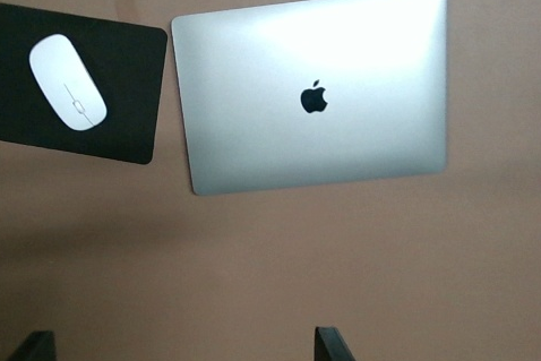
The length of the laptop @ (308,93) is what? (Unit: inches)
11.8 inches.
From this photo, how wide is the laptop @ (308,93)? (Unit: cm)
20.9 centimeters.
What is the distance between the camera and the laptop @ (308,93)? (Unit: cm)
50.4 centimeters.
